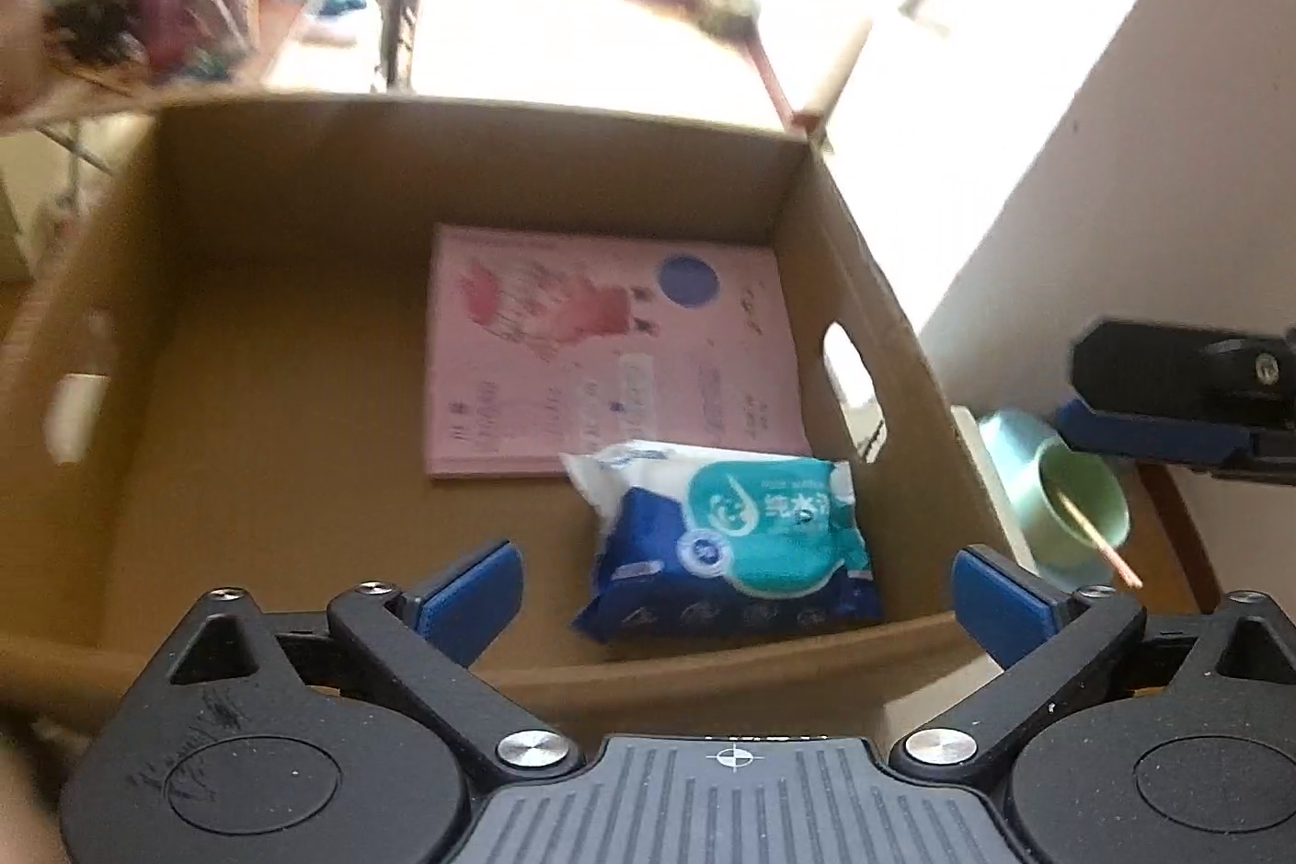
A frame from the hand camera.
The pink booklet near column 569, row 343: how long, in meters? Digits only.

0.178

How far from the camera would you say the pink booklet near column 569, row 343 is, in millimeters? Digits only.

307

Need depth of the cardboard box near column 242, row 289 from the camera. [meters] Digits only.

0.290

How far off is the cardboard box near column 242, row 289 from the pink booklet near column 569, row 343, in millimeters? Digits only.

179

